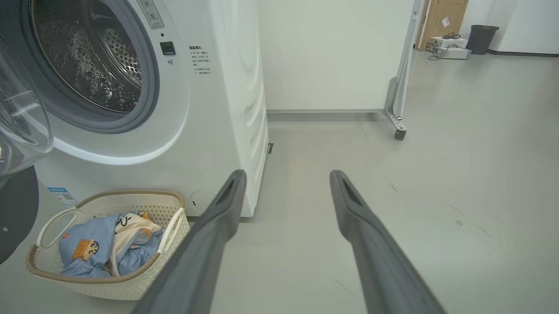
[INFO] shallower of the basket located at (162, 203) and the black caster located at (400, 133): the basket
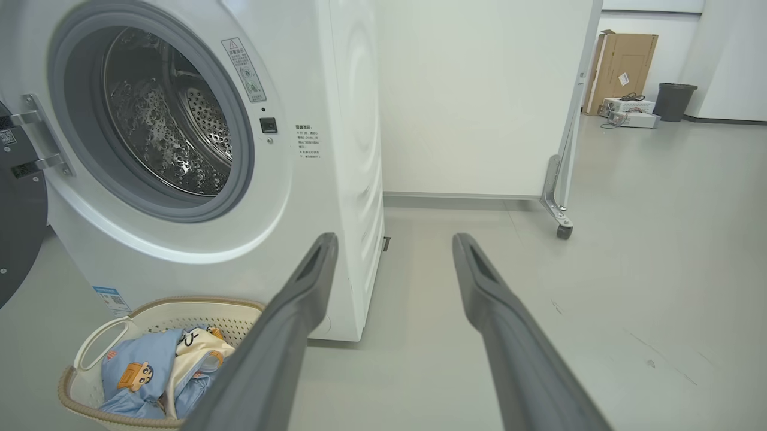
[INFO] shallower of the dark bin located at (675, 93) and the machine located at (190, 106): the machine
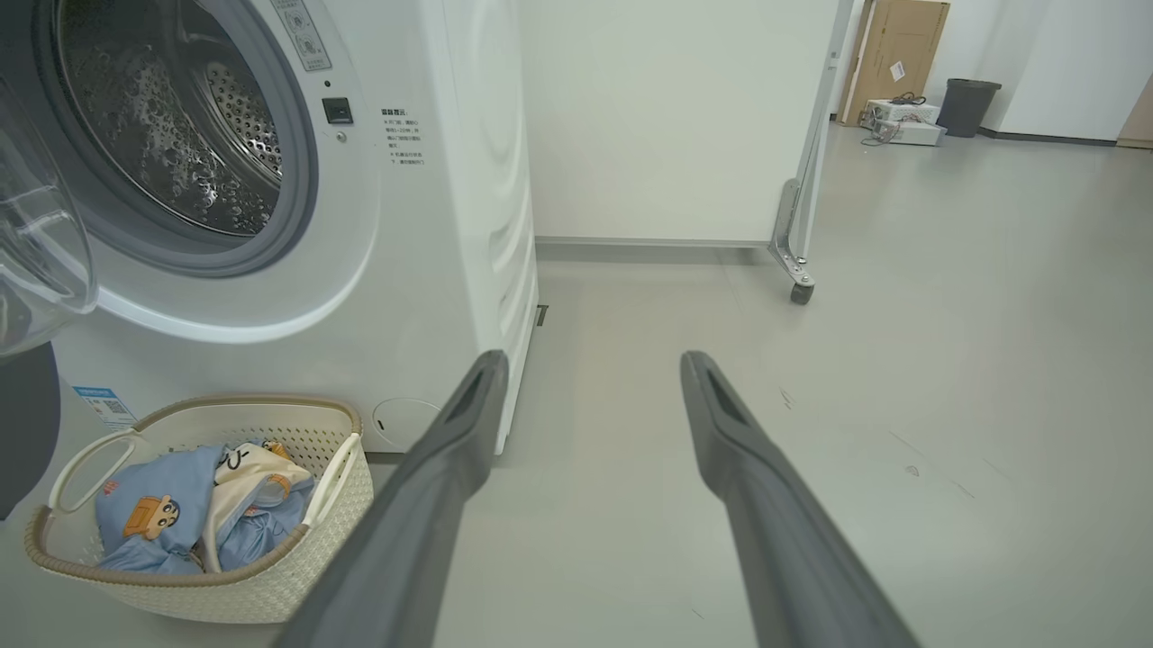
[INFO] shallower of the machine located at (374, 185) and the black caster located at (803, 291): the machine
